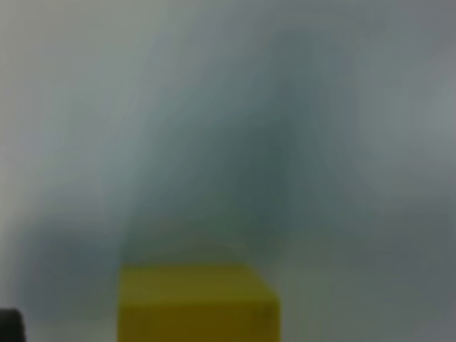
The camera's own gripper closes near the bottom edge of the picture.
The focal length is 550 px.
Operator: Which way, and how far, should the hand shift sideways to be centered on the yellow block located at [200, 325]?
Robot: The side offset from the fingertips to the yellow block located at [200, 325] works out to 7 mm left.
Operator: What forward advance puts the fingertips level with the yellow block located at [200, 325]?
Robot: Along where the gripper points, the separation between its tips and the yellow block located at [200, 325] is 12 mm.
